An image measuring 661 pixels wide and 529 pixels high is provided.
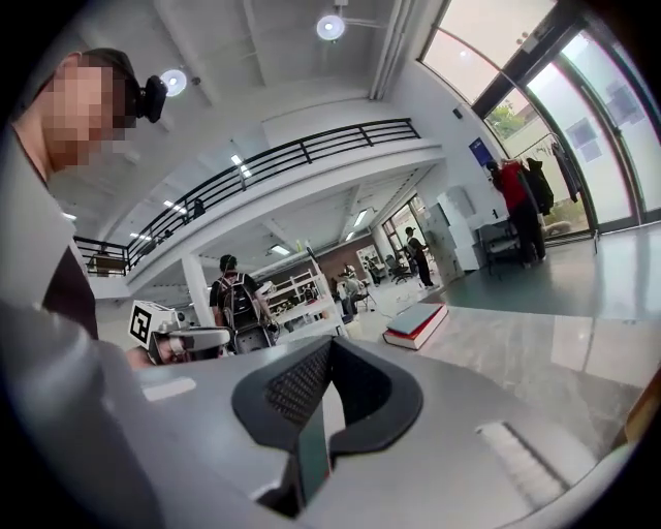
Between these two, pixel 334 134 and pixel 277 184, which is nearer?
pixel 277 184

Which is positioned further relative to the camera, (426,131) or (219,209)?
(426,131)

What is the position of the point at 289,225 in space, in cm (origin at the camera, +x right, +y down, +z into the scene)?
(-114.5, -84.8, 376.1)

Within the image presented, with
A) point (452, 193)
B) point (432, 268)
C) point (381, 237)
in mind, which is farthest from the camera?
point (381, 237)

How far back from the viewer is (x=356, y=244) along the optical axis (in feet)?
19.425

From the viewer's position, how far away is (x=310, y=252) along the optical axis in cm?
229.6

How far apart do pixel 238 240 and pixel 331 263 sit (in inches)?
132.05

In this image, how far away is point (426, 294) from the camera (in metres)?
3.275

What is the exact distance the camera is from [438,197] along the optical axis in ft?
9.215

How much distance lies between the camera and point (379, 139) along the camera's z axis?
2.670 metres

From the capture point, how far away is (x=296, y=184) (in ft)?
7.466

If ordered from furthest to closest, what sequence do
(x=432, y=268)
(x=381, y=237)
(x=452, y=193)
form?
(x=381, y=237)
(x=432, y=268)
(x=452, y=193)

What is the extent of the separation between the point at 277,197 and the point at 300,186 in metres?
0.396

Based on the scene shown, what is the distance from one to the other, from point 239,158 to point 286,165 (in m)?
3.115

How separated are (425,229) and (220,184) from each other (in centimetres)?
468.5

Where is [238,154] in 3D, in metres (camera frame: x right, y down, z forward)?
(-3.095, -3.343, 3.918)

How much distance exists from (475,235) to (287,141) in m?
4.185

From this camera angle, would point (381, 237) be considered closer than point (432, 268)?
No

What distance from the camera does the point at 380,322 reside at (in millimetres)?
3016

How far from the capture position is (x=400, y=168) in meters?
2.507

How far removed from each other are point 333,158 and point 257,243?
9.358 ft

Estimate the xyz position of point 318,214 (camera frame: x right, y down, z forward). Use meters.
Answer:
(-0.422, -1.134, 3.799)

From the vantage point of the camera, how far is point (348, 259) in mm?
5856
